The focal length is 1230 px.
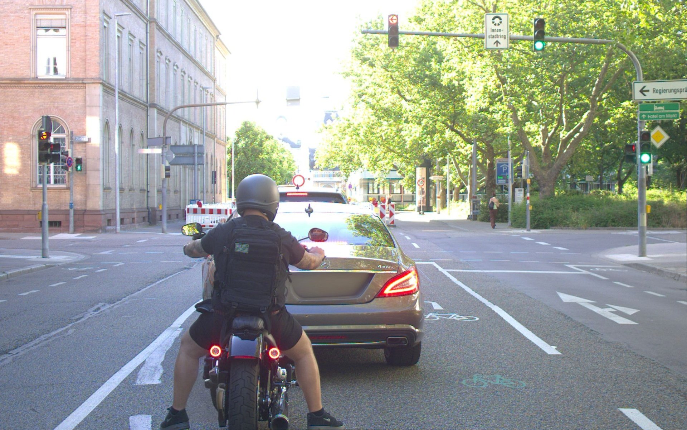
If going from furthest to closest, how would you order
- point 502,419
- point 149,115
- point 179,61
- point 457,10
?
point 179,61
point 149,115
point 457,10
point 502,419

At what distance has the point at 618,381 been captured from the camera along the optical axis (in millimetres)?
10194

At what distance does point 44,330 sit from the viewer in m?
14.1

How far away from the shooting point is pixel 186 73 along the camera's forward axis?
6982 centimetres

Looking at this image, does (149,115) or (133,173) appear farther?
(149,115)

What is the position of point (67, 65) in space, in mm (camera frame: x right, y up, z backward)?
(-10834, 5708, -48610)

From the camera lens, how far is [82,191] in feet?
159

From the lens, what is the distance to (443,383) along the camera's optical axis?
32.5 feet

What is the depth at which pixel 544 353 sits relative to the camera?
11906 millimetres

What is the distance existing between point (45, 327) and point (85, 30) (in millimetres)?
35389

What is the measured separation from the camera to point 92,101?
4836cm

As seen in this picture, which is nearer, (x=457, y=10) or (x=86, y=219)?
(x=86, y=219)

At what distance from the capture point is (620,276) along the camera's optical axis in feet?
79.2

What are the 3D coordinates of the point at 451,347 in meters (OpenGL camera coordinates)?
(1.10, -1.36, -12.31)

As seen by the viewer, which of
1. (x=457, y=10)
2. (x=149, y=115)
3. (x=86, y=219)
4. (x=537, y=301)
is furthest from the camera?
(x=149, y=115)

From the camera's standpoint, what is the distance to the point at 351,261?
386 inches

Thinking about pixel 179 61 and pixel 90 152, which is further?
pixel 179 61

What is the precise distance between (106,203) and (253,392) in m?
42.6

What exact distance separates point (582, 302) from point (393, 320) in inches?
344

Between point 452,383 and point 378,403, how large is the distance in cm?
115

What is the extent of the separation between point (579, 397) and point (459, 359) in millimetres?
2180

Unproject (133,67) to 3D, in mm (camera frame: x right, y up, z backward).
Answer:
(-9127, 6209, -53804)

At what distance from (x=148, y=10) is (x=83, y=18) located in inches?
361
